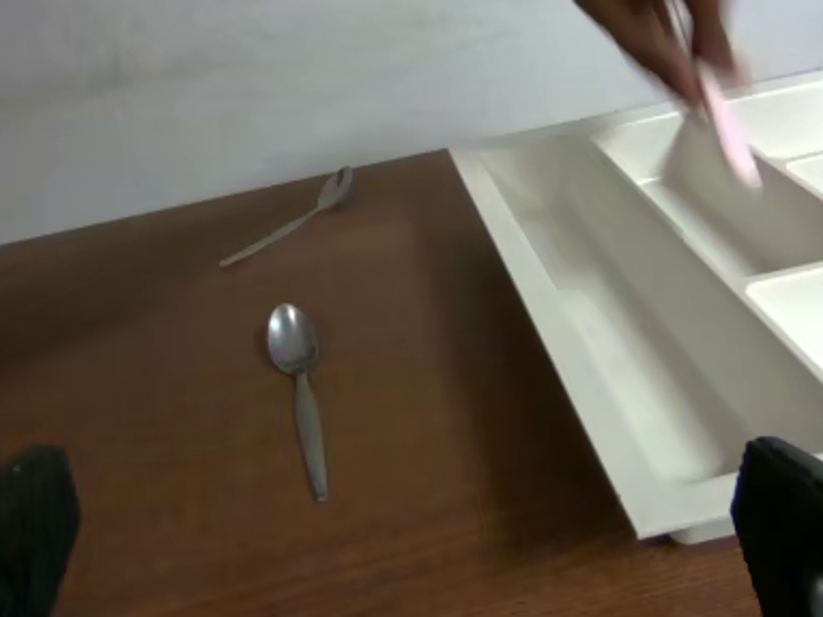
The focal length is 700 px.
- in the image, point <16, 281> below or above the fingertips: Above
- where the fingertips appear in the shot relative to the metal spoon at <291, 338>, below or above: Below
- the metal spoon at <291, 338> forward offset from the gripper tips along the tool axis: 25.9cm
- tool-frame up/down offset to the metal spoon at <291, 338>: Down 15.7cm
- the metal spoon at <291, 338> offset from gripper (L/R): Left 6.8cm
